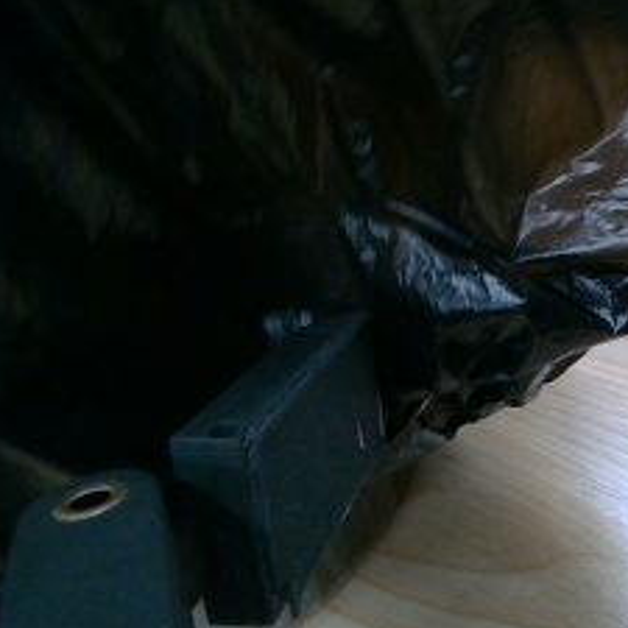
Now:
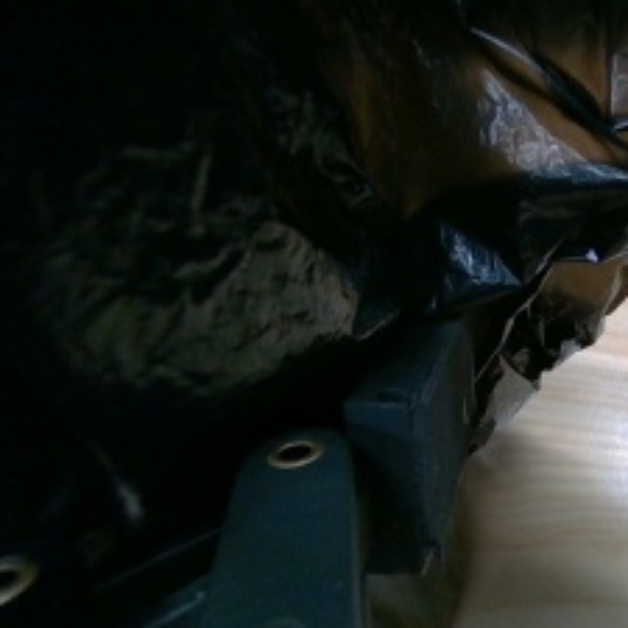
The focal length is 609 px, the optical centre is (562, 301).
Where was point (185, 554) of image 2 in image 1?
on the gripper
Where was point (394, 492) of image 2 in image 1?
on the gripper
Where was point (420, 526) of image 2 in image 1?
on the gripper
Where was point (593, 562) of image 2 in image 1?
out of view
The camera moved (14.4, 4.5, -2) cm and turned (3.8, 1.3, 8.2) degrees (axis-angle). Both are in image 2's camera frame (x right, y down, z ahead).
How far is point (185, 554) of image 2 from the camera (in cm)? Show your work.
Same point in image 1: it moves with the camera, so can't triangulate
Depth by eye ≈ 5.7 cm
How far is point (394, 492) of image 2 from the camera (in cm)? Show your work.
Same point in image 1: it moves with the camera, so can't triangulate
Depth by eye ≈ 6.7 cm
